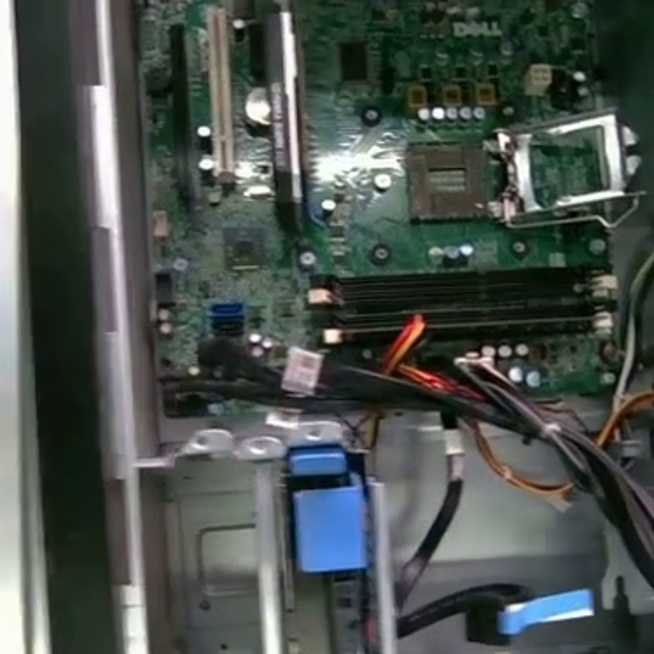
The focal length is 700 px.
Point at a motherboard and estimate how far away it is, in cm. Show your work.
Location: (369, 165)
Edges: (151, 199), (628, 199)
Size in pixels = 628 - 151 = 477 px
Real size ≈ 24.6 cm
Distance = focal length * real size / size in pixels = 700 * 24.6 / 477 = 36.1 cm
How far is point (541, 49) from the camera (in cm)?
37.4
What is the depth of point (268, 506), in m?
0.224
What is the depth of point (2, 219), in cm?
37.0
